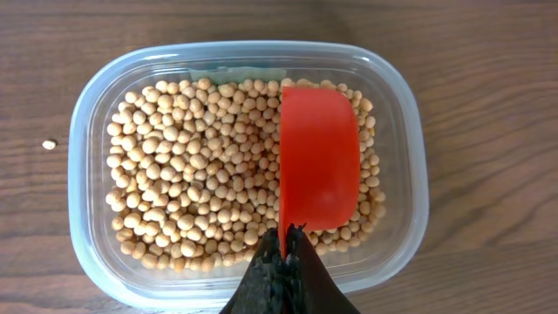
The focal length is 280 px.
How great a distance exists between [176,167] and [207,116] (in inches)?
1.16

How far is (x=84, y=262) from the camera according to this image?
113mm

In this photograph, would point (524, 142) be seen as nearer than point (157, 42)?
No

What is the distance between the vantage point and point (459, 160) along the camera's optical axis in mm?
216

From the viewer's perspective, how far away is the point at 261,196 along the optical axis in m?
0.146

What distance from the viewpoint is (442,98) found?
21.9 cm

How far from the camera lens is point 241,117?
14.6 centimetres

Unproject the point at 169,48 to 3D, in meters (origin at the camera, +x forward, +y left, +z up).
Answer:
(0.125, 0.047, 0.047)

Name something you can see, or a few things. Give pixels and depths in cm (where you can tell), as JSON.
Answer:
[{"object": "soybeans", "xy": [193, 161], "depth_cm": 13.9}, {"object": "red scoop", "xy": [318, 157]}, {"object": "clear plastic tub", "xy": [85, 131]}]

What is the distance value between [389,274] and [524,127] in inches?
7.54

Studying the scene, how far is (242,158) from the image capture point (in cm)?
14.6

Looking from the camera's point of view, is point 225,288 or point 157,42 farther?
point 157,42

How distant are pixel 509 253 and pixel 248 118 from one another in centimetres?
22.5

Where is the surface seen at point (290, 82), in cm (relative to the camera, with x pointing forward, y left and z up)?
(14.9, -0.8, 3.8)

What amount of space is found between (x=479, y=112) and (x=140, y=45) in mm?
260

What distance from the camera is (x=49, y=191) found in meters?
0.181

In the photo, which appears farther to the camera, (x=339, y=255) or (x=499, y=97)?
(x=499, y=97)

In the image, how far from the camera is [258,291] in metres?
0.065
